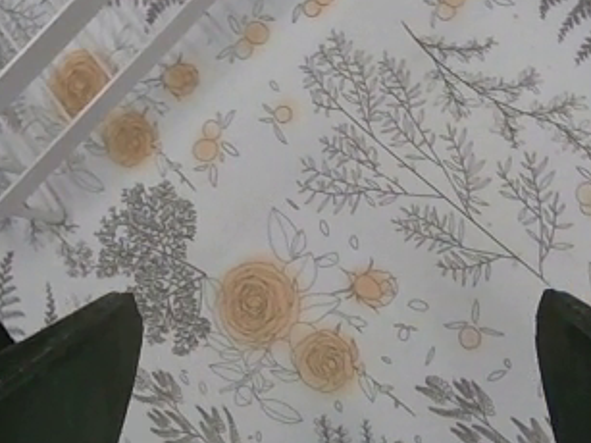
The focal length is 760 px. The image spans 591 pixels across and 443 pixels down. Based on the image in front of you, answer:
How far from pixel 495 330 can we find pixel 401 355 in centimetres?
4.2

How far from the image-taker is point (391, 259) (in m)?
0.33

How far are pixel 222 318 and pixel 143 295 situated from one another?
43 millimetres

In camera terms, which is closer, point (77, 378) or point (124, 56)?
point (77, 378)

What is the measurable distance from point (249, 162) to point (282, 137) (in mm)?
20

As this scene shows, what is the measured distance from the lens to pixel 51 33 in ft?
0.89

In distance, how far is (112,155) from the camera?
0.38 meters

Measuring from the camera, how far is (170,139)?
372 mm

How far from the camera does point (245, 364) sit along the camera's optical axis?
348 mm

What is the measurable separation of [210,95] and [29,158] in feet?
0.35

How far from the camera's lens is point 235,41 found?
36.5 cm

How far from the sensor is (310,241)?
343 millimetres

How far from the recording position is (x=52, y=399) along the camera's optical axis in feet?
0.35

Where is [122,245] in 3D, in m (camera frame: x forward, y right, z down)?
(0.376, -0.084, 0.012)

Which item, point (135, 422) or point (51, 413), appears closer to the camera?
point (51, 413)

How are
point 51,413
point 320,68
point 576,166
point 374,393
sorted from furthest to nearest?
1. point 320,68
2. point 374,393
3. point 576,166
4. point 51,413

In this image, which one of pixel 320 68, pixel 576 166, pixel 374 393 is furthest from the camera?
pixel 320 68

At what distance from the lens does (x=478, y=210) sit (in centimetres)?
31.8

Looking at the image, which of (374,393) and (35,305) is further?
(35,305)

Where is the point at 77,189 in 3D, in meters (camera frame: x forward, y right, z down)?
(0.387, -0.109, -0.016)

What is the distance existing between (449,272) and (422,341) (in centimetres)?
3.2

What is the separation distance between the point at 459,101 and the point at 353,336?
0.11 metres

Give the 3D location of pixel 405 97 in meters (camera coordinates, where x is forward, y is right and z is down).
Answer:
(0.334, 0.049, -0.055)
